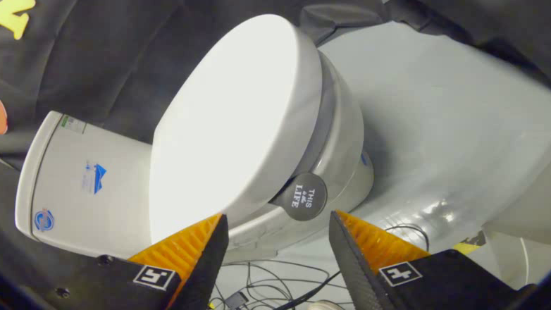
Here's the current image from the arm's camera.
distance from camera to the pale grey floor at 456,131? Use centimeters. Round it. 40 centimeters
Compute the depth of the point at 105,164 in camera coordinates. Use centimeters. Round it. 43 centimeters
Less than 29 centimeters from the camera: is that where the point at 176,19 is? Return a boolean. false
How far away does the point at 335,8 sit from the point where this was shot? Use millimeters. 723 millimeters
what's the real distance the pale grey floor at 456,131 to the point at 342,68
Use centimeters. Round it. 45 centimeters
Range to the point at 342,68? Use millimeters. 690 millimeters
